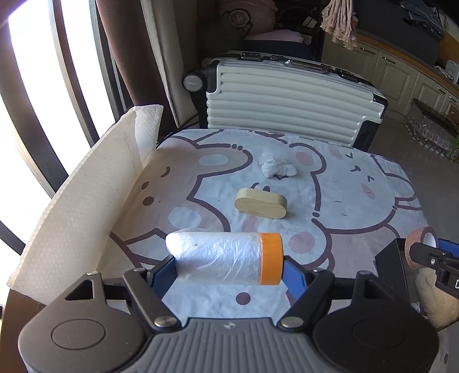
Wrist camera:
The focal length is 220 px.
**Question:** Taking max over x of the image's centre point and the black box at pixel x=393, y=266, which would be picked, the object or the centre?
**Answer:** the object

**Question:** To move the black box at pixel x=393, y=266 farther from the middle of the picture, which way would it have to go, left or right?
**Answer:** right

